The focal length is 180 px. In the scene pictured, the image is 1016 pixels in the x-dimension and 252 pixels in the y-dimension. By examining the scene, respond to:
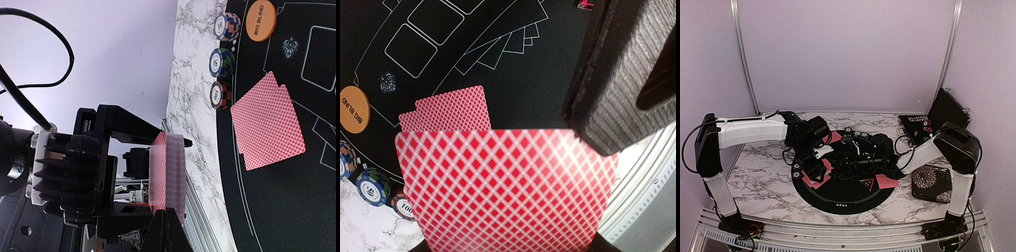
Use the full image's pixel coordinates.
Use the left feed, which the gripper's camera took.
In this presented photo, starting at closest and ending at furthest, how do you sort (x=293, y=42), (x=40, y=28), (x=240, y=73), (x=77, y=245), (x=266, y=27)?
1. (x=293, y=42)
2. (x=266, y=27)
3. (x=240, y=73)
4. (x=40, y=28)
5. (x=77, y=245)

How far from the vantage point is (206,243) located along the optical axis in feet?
0.94

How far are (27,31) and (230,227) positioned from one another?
2.504 feet

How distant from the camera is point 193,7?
0.35 metres

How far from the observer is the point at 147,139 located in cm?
14.9

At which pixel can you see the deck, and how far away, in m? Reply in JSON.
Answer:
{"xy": [169, 173], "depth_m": 0.110}

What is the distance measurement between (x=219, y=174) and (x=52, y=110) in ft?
2.12

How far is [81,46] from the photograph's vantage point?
20.39 inches

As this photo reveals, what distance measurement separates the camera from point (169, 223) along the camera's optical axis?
7.5 centimetres

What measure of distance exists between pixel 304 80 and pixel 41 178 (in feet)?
0.58

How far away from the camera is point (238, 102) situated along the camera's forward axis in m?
0.21

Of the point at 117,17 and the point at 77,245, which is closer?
the point at 117,17

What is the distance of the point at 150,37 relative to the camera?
54.2 cm

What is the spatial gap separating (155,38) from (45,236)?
451.0 centimetres

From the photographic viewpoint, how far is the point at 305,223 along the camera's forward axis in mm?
101

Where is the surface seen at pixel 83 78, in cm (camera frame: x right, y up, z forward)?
(-28.0, 16.4, 57.8)

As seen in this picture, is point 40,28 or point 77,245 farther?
point 77,245

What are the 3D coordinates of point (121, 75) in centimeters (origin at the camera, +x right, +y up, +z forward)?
(-14.5, 17.0, 59.7)
